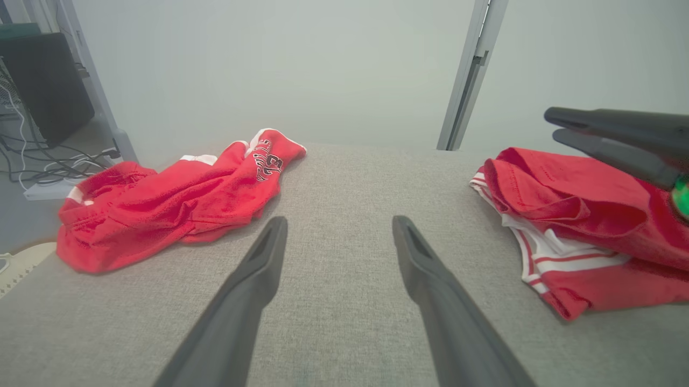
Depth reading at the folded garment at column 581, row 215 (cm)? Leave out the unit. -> 20.7
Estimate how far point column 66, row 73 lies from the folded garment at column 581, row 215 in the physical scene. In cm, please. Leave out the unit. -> 218.8
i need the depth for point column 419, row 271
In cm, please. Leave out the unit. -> 7.8
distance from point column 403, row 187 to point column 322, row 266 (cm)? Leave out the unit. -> 15.7
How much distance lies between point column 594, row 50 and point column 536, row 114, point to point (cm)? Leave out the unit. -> 18.2
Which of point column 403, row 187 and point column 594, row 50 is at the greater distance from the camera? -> point column 594, row 50
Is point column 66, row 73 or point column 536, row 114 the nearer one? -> point column 536, row 114
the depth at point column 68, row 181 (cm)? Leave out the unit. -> 95.9
